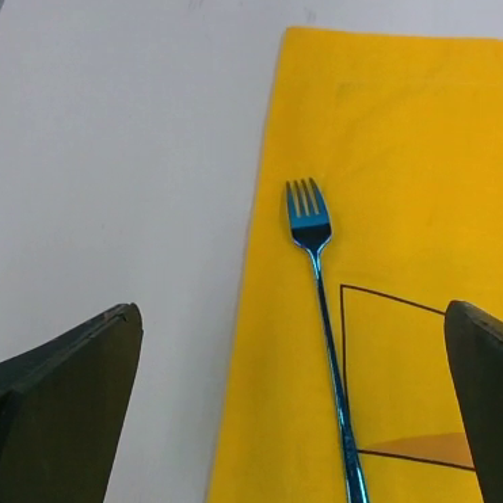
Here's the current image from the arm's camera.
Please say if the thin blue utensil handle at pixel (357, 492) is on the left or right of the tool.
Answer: right
